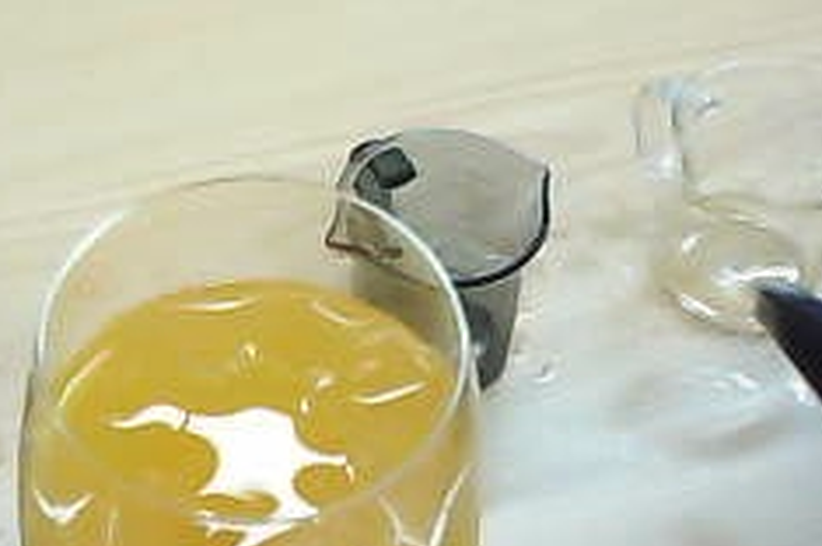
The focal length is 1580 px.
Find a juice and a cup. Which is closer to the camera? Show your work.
Juice: pixel (253, 516), depth ≈ 22.2 cm
Cup: pixel (757, 148), depth ≈ 52.8 cm
Comparison: 22.2 < 52.8
Answer: juice
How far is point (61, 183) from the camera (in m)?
0.527
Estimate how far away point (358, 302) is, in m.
0.268
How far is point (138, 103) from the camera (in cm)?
55.2
